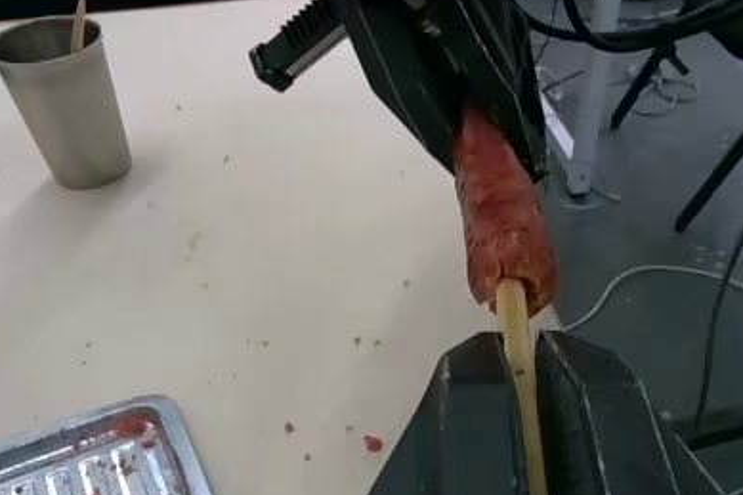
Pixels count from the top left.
| length of the cup | 10 centimetres |
| the cup distance from lens | 42 centimetres |
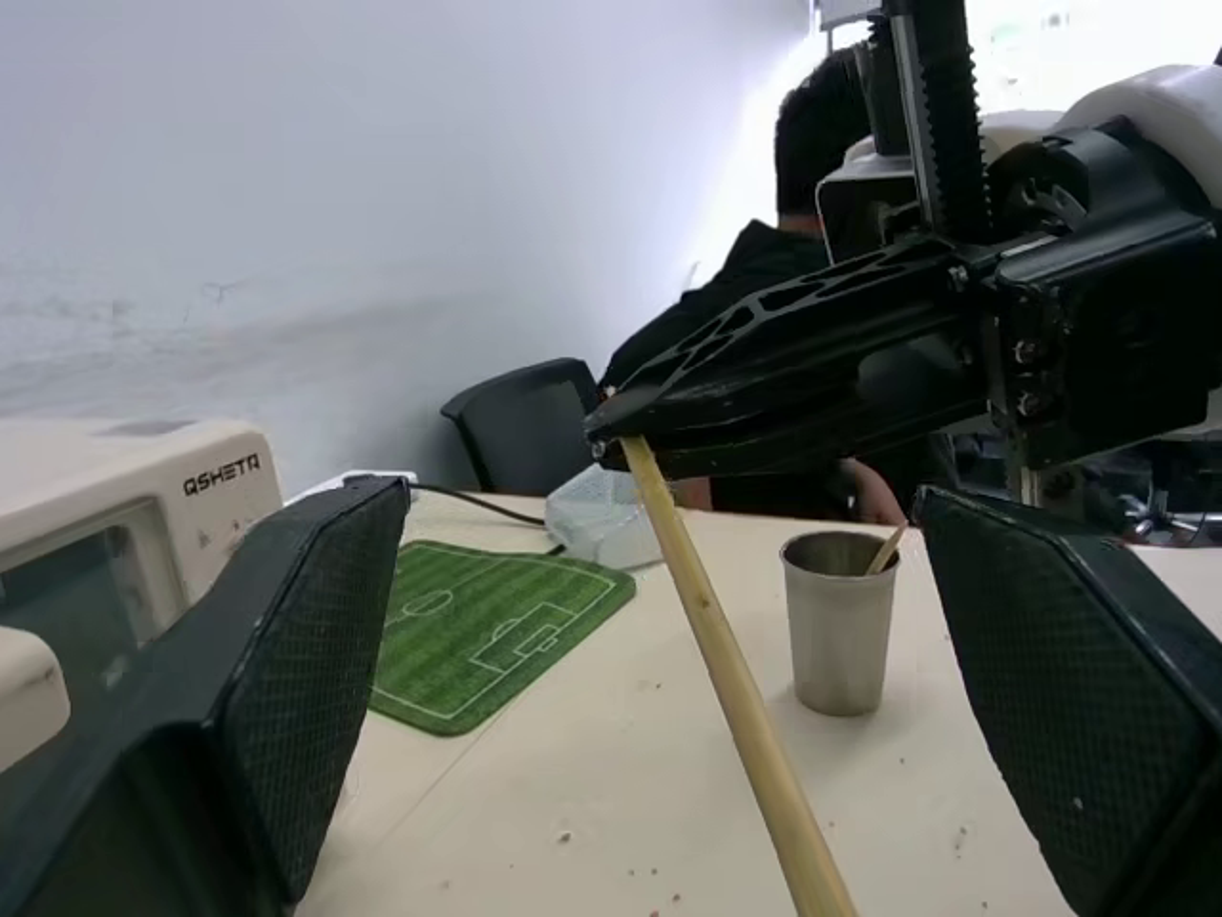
| the green mat distance from lens | 51 centimetres |
